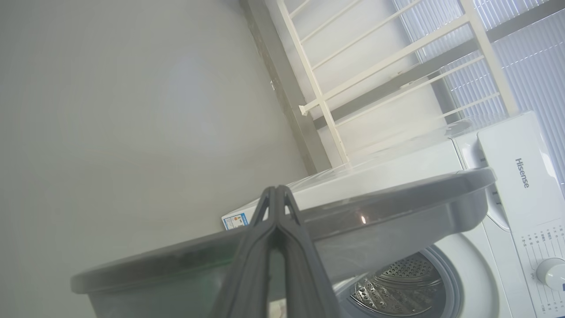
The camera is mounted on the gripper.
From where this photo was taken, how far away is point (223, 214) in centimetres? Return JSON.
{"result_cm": 70.0}
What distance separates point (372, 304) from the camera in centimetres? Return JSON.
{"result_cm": 53.2}
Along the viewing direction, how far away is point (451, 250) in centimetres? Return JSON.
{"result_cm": 40.3}
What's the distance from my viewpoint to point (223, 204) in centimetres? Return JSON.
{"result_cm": 72.1}
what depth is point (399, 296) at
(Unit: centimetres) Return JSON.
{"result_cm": 50.7}
